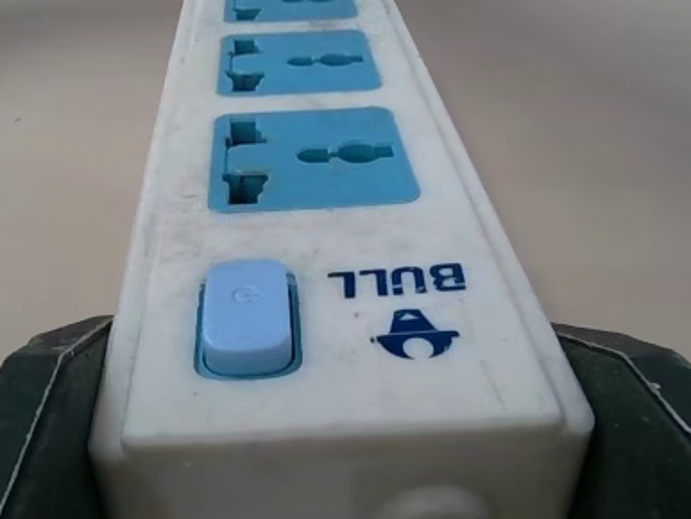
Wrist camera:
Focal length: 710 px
Query: i need the depth for the spot at column 486, row 306
Roughly is fine. Say it as you would aloud.
Result: ninety millimetres
Query: Is it the case that the spot at column 255, row 67 lies farther from the camera than the spot at column 305, row 317? True or false?
Result: true
Query: which of the spot at column 425, row 92 and the spot at column 516, row 369 does the camera see from farther away
Result: the spot at column 425, row 92
Query: Tell me the distance from the viewpoint to the spot at column 289, row 201. Roughly is fine. Say it as you would aloud.
Result: one hundred ten millimetres
Query: how far between the spot at column 305, row 317 and the spot at column 255, row 67
Roughly is fine. Say it as you would aloud.
Result: eighty-one millimetres
Query: Is the spot at column 339, row 174 out past 57 millimetres from the camera? True or false?
Result: true
Query: Work out how far the spot at column 425, row 92 is from the spot at column 339, row 174. Roughly is fine. Say it as you would aloud.
Result: thirty-seven millimetres
Query: Estimate, in the real 3D scene, the distance from the spot at column 486, row 306 to the spot at column 516, row 369. Roughly is fine. Say it as you would aloud.
Result: eleven millimetres
